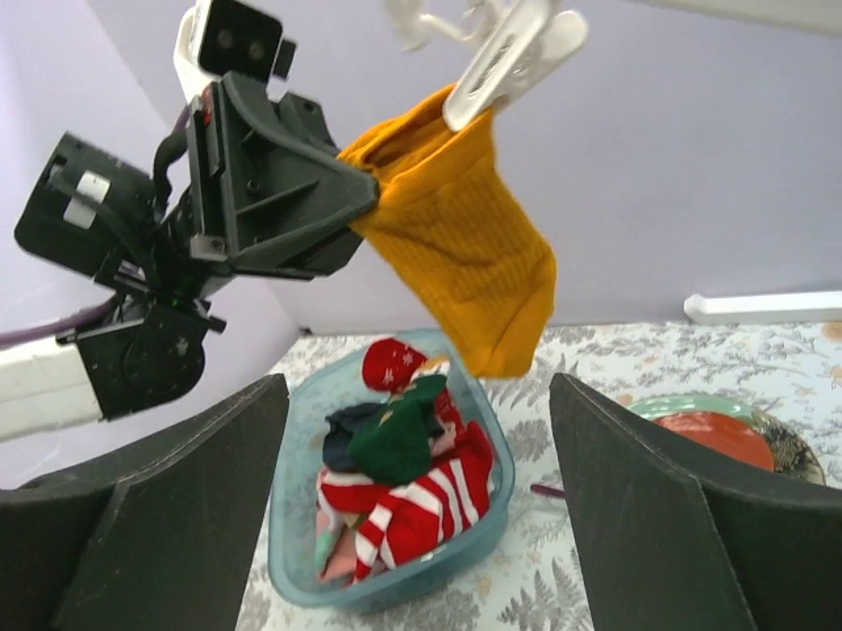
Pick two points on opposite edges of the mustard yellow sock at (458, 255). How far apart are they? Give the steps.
Actual span: about 12.1 cm
Opposite edges: (399, 118), (511, 376)
Apparent span = sqrt((511 - 399)^2 + (376 - 118)^2) = 281 px
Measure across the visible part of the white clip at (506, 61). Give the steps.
Actual span: about 2.2 cm
Opposite edges: (487, 37), (530, 89)
Apparent span = sqrt((530 - 487)^2 + (89 - 37)^2) = 67 px
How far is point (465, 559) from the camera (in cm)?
45.2
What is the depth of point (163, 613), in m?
0.08
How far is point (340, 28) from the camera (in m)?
0.64
